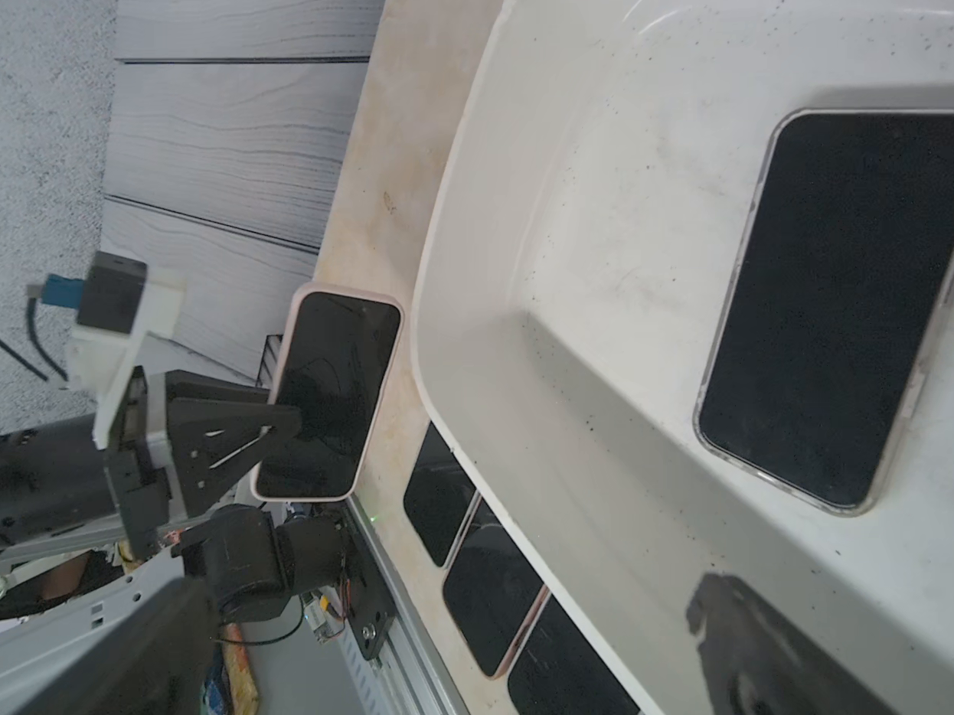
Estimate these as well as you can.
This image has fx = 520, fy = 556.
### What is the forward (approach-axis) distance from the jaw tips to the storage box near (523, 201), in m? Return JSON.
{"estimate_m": 0.249}

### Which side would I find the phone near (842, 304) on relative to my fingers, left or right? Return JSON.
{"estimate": "right"}

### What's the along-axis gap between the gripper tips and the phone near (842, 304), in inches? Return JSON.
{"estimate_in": 5.1}

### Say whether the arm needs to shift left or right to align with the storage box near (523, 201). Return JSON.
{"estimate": "right"}

